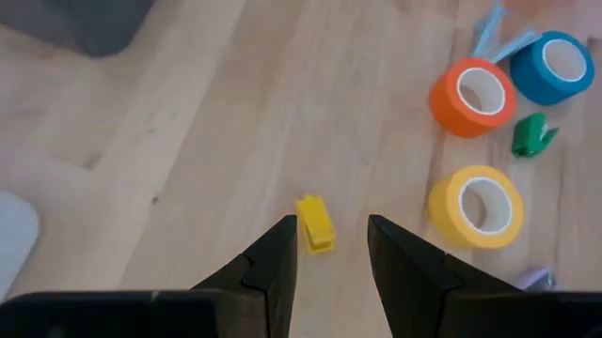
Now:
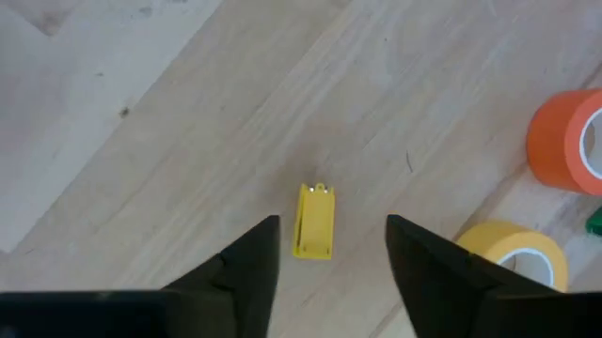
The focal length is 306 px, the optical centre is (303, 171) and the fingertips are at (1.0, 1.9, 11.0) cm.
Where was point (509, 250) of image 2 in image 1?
[463, 183]
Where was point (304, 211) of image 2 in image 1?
[304, 216]
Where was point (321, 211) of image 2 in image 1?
[317, 212]
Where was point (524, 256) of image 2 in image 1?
[476, 184]
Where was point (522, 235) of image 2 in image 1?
[467, 168]
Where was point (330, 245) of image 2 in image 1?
[334, 234]
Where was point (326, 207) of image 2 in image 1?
[318, 206]
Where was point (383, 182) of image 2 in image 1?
[352, 178]
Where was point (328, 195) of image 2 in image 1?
[316, 198]
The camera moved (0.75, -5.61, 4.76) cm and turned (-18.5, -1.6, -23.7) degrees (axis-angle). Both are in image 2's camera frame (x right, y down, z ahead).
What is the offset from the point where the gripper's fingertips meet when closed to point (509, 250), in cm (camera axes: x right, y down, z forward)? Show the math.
Match in image 1: (463, 183)
Lens distortion: small
Without the rotation = (463, 183) rotated by (18.5, 1.6, 23.7) degrees = (476, 152)
Disparity in y = 152 - 250 = -98 px
Pixels from centre = 152 - 171 = -19 px
Depth = (focal length * move down - pixels from centre * move ahead) / disparity = (306 * (-5.61) - (-19) * 4.76) / (-98) = (-1716.66 - (-90.44)) / (-98) = -1626.22 / (-98) = 16.6 cm
Right of the camera = (x - centre x) * depth / focal length = (509 - 303) * 16.6 / 306 = 11.2 cm
Down from the camera = (y - centre y) * depth / focal length = (250 - 171) * 16.6 / 306 = 4.3 cm
Offset = (right, down, depth) - fingertips = (11.2, 4.3, 16.6) - (1.0, 1.9, 11.0) = (10.2, 2.4, 5.6) cm
Would closing now pinch that exact spot? no
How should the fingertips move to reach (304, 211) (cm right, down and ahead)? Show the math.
Match in image 1: (304, 216)
Lens distortion: small
Without the rotation = (304, 216) rotated by (18.5, 1.6, 23.7) degrees = (315, 117)
Disparity in y = 117 - 211 = -94 px
Pixels from centre = 117 - 171 = -54 px
Depth = (focal length * move down - pixels from centre * move ahead) / disparity = (306 * (-5.61) - (-54) * 4.76) / (-94) = (-1716.66 - (-257.04)) / (-94) = -1459.62 / (-94) = 15.5 cm
Right of the camera = (x - centre x) * depth / focal length = (304 - 303) * 15.5 / 306 = 0.1 cm
Down from the camera = (y - centre y) * depth / focal length = (211 - 171) * 15.5 / 306 = 2.0 cm
Offset = (right, down, depth) - fingertips = (0.1, 2.0, 15.5) - (1.0, 1.9, 11.0) = (-0.9, 0.1, 4.5) cm
Would closing now pinch that exact spot? no
